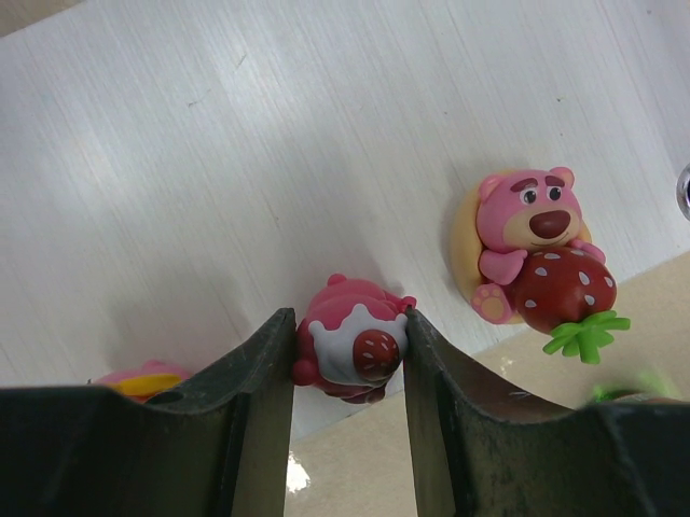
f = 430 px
Prompt: The pink bear toy located at 528,214 — left of the gripper or not?
(A) No
(B) Yes
Response: A

Prompt: how much distance between gripper fingers and the small pink toy located at 350,334
(A) 29 mm
(B) 13 mm
Response: A

Prompt: Along the gripper's forward direction, how far do the fingertips have left to the pink bear toy located at 528,214? (Unit: mm)
Response: 24 mm

